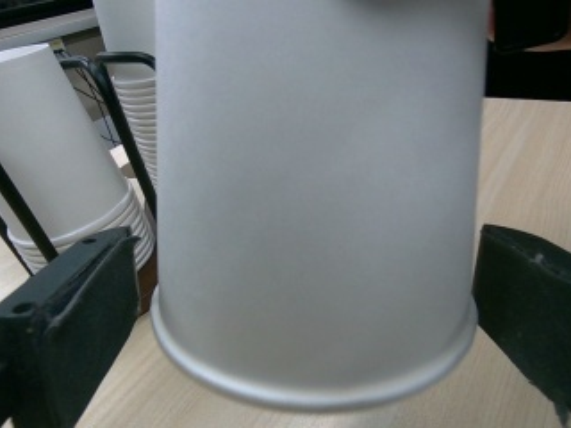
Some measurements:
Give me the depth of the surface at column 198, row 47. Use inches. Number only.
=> 2.2
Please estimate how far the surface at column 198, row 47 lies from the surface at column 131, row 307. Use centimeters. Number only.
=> 7.4
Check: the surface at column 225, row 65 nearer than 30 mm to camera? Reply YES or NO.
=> NO
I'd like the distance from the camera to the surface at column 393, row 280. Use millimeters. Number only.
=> 55
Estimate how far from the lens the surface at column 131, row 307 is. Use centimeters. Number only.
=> 10.2
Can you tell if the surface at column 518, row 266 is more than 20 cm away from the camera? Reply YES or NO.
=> NO
